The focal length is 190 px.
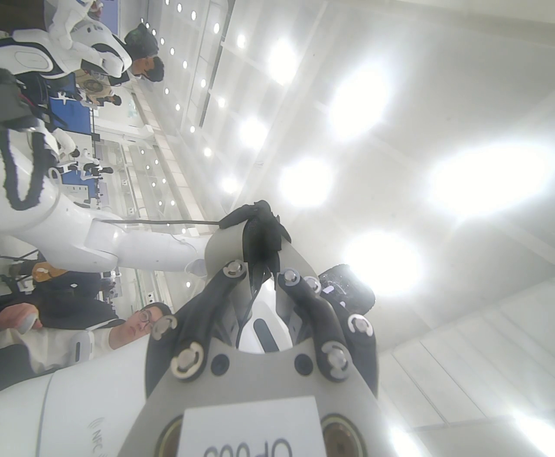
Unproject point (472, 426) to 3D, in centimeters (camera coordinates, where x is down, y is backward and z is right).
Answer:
(382.5, -368.8, 392.8)

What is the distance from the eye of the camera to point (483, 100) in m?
3.193

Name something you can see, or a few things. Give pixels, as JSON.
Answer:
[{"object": "zip tie", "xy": [165, 222]}]

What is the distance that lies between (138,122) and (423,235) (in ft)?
30.651

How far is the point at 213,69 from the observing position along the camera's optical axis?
516.5 cm

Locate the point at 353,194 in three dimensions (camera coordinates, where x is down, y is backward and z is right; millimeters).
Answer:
(-743, -4399, 1965)

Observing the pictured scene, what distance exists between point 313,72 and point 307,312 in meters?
5.450

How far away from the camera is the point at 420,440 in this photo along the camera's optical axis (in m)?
3.893

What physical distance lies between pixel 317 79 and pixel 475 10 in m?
2.460

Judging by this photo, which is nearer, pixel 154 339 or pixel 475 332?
pixel 154 339

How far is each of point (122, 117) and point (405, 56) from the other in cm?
827.1

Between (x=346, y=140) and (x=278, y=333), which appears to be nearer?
(x=278, y=333)

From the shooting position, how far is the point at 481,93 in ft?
10.453

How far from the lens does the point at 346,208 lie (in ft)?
14.857

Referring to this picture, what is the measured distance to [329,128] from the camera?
168.97 inches

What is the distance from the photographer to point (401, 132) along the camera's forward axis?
12.396ft

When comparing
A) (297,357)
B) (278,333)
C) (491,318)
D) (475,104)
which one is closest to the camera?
(297,357)

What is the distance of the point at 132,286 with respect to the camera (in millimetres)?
5698
